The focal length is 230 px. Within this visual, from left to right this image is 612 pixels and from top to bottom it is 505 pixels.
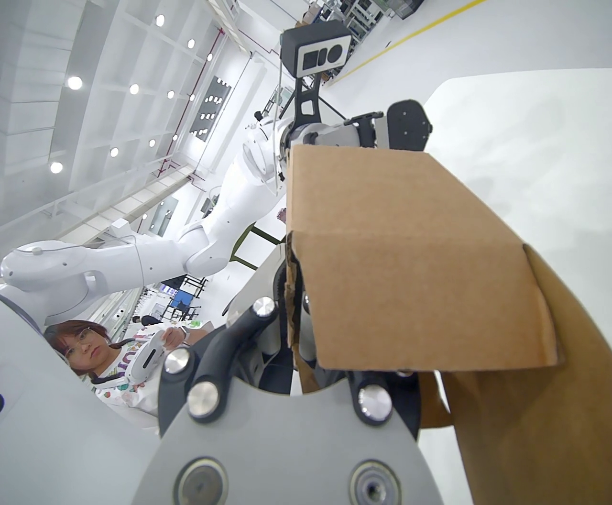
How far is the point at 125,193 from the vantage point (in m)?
5.633

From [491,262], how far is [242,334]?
3.36 inches

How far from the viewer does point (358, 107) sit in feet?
8.942

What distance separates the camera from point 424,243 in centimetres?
7.5

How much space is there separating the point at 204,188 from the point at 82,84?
3085 millimetres

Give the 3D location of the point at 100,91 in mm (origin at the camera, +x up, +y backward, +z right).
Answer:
(2693, -3828, -3558)

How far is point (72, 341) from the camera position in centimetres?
70.4

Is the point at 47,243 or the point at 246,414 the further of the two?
the point at 47,243

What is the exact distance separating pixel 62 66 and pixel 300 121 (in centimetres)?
517.7

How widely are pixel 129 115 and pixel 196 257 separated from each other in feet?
19.956

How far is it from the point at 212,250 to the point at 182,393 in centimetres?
44.5

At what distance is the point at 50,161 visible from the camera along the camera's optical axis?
147.05 inches

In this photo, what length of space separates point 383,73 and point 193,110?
5370mm

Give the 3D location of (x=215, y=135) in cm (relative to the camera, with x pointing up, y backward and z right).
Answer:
(280.2, -602.1, -220.0)

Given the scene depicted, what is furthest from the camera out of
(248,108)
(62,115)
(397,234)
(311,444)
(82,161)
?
(248,108)

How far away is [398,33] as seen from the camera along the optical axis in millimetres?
2721

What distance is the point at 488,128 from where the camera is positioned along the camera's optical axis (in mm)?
314

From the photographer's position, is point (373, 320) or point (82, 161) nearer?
point (373, 320)

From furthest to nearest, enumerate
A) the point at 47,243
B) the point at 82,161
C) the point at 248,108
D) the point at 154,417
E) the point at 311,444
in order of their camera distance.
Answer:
the point at 248,108 → the point at 82,161 → the point at 154,417 → the point at 47,243 → the point at 311,444

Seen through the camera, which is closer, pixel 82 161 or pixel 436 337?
pixel 436 337

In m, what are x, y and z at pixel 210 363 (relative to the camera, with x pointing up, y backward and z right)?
(-0.036, -0.065, -0.026)

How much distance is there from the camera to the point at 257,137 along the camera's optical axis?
0.368 metres

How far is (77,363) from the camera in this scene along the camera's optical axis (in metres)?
0.697
